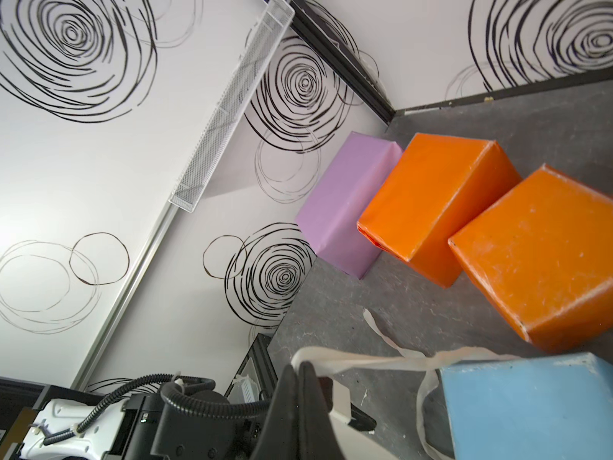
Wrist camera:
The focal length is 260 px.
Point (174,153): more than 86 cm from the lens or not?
nope
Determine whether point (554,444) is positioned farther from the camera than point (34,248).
nope
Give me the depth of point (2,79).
Point (2,79) sits about 44.9 cm away.
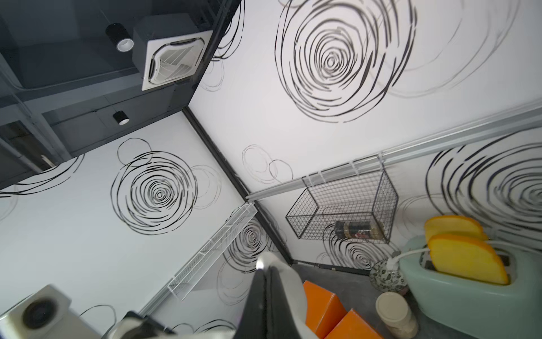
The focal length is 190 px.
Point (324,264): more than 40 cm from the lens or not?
yep
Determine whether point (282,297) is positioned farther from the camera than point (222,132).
nope
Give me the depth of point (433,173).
Point (433,173) sits about 46.2 cm away.
